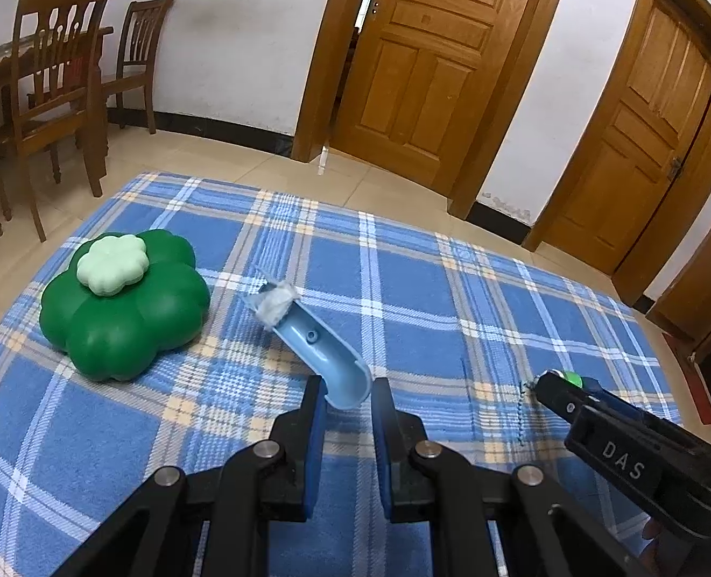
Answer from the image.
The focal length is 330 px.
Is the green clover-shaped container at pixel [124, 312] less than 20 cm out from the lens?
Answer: Yes.
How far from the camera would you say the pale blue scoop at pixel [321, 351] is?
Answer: 13.3 cm.
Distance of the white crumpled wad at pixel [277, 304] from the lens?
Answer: 13.5 cm.
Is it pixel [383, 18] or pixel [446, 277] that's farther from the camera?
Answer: Pixel [383, 18].
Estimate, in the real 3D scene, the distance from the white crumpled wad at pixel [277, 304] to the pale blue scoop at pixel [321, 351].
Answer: 2.7 cm.
